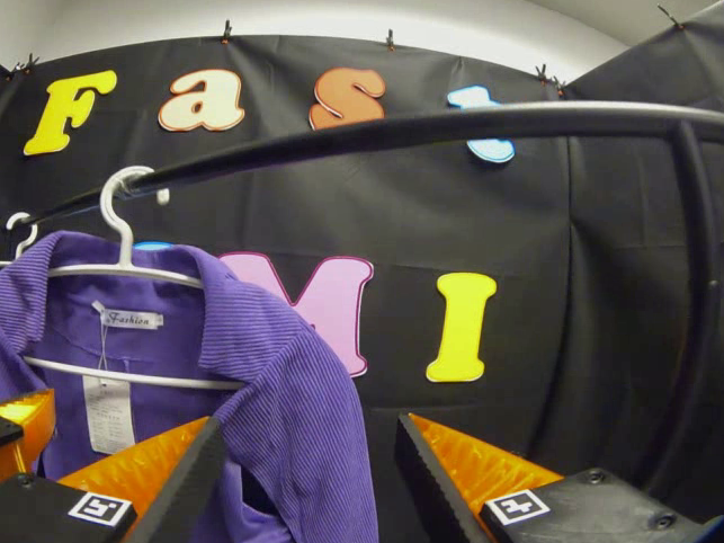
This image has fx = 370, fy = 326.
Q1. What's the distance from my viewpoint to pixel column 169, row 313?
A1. About 0.270m

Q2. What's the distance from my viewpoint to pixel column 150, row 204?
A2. About 0.722m

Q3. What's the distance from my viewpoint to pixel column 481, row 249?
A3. About 0.870m

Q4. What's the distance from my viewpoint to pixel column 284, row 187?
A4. About 0.791m

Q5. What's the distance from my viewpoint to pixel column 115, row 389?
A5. About 0.243m

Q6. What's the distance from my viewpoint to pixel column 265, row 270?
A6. About 0.767m

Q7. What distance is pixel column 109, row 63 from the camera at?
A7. About 0.708m

